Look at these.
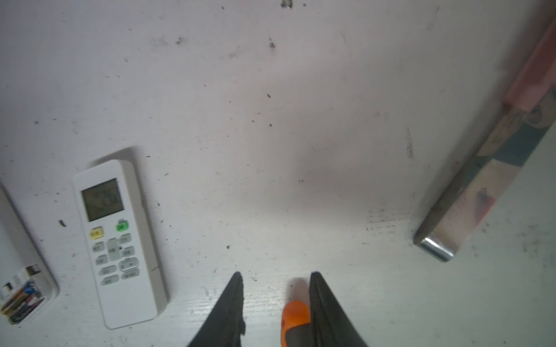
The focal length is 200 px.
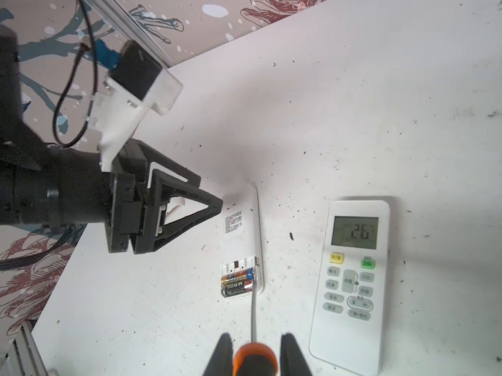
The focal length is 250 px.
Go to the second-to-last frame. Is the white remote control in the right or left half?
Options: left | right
left
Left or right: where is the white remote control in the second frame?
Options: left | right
right
